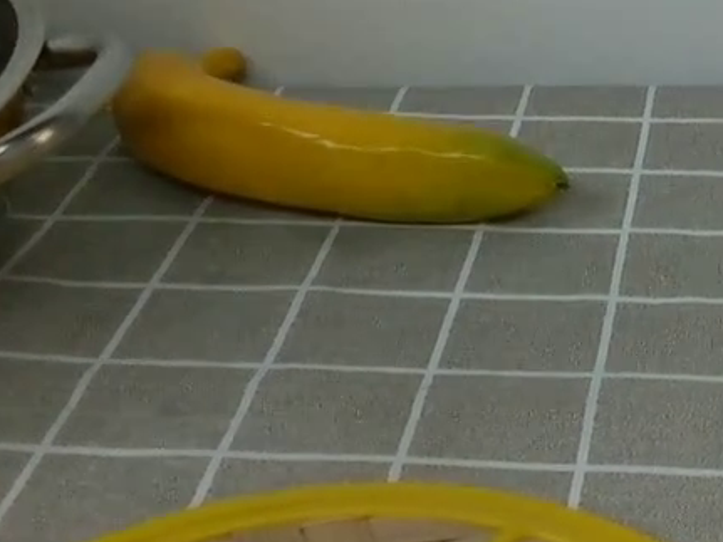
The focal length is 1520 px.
Need depth of the surface at <168, 359> from the camera.
Options: 63 in | 18 in | 34 in | 10 in
Answer: 18 in
Measure how far the surface at <42, 331> and the surface at <136, 487> are from each other.
Options: 7 in | 3 in | 15 in | 2 in
Answer: 3 in
Please tell me the depth of the surface at <136, 487> as seen from the camera.
Options: 9 in | 16 in
Answer: 16 in
